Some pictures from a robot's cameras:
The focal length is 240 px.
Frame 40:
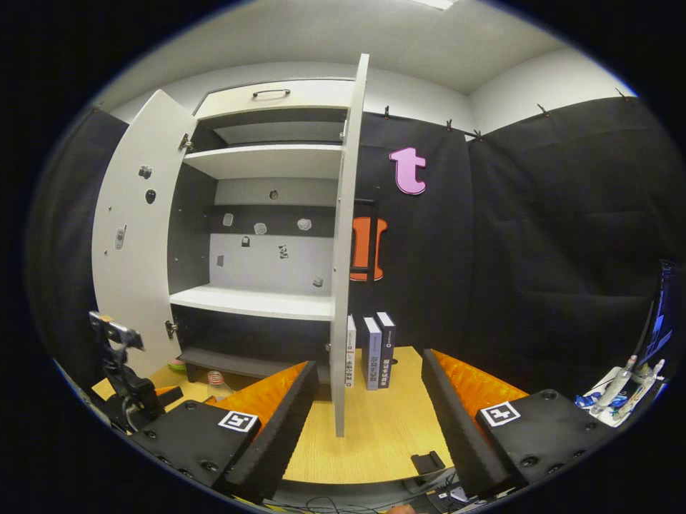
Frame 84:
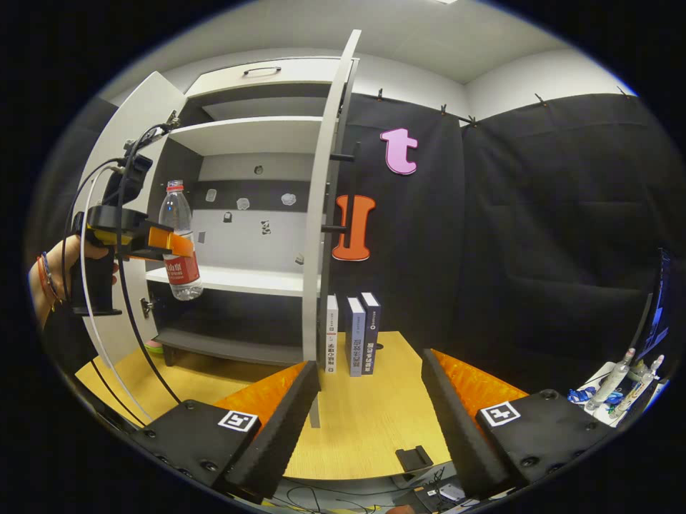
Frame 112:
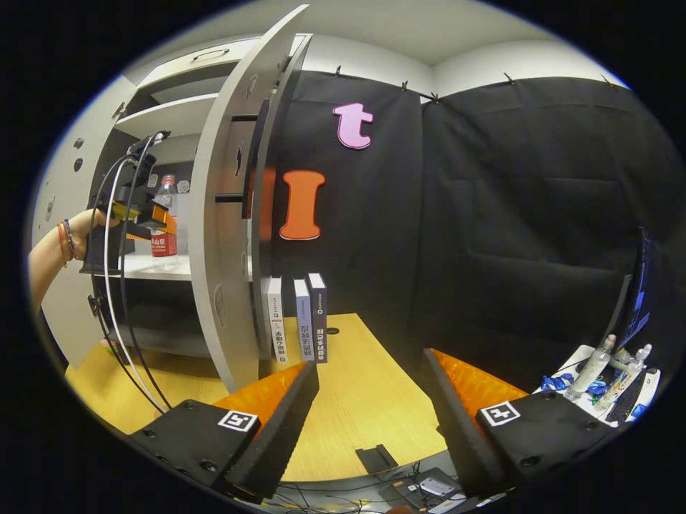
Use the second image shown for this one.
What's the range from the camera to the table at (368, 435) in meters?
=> 0.36
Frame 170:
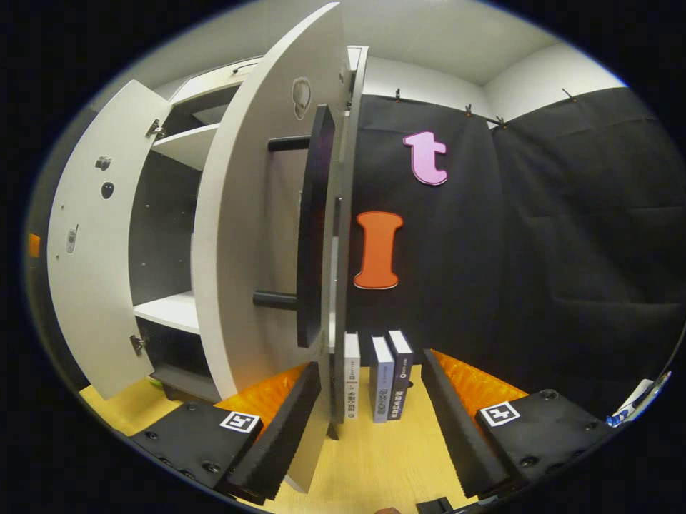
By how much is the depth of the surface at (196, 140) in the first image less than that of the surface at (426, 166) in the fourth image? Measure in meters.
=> 0.27
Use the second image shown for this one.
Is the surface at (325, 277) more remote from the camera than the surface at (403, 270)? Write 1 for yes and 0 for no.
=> 0
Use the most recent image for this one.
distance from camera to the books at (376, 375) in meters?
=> 0.44
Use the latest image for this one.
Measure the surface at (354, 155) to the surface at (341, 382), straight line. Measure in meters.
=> 0.40
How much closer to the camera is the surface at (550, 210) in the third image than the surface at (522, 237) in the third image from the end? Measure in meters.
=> 0.19
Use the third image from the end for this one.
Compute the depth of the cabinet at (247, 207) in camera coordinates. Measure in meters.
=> 0.66
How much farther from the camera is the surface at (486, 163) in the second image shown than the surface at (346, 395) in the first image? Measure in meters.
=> 0.23
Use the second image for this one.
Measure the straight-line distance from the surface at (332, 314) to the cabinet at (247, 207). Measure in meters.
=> 0.45
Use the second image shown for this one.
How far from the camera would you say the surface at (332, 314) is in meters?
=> 0.59
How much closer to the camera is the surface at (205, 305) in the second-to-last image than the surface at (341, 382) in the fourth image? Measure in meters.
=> 0.16
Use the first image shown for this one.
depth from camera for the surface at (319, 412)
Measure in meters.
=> 0.51
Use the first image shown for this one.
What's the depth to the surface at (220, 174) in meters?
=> 0.64
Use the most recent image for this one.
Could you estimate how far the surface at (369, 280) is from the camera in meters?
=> 0.73
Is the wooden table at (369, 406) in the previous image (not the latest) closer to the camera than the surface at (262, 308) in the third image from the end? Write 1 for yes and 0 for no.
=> 1
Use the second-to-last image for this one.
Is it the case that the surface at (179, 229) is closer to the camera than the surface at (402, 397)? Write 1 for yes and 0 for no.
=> 0
